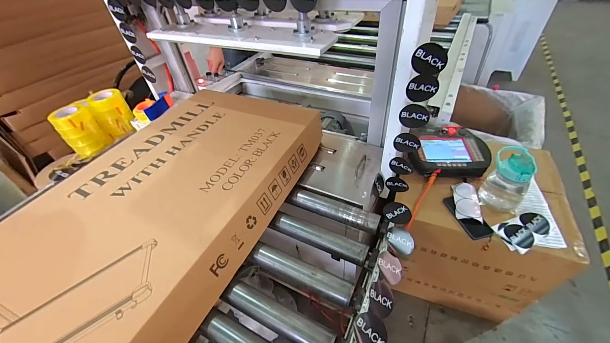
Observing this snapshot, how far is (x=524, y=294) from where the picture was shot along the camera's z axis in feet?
3.05

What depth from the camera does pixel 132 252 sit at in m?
0.58

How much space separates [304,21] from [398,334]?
129.4cm

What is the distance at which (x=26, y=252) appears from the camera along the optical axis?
605mm

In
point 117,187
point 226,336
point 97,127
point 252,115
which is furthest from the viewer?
point 97,127

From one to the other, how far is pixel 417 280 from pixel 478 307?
26.4 centimetres

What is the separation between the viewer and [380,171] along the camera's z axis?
34.97 inches

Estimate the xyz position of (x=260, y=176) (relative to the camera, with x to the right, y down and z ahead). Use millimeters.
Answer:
(-123, 15, 715)

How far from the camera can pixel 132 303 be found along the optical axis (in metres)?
0.50

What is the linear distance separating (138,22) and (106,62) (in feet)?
4.91

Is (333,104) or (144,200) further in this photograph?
(333,104)

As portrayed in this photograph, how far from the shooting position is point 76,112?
1.03 m

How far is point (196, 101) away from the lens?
106.9 cm

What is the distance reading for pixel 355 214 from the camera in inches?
29.44

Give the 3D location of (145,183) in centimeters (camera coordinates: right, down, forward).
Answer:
(-45.3, 3.5, 73.7)

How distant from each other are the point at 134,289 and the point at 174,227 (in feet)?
0.48

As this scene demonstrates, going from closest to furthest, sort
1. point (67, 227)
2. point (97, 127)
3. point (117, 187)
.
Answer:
point (67, 227)
point (117, 187)
point (97, 127)

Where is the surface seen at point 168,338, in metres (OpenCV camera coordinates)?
(-0.265, 0.326, 0.506)

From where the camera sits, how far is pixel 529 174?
2.548 feet

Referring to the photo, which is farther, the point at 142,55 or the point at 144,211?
the point at 142,55

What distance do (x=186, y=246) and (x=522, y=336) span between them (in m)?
1.42

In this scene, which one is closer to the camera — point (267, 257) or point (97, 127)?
point (267, 257)

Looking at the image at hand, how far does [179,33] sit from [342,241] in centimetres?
92.2
